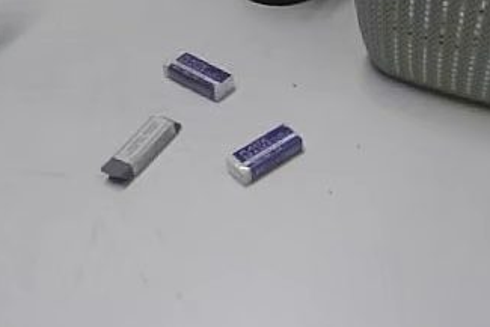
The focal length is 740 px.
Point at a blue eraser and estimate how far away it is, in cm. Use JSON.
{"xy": [195, 73], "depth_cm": 50.5}
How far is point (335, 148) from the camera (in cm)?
47.7
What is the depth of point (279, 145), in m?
0.463
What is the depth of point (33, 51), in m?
0.537
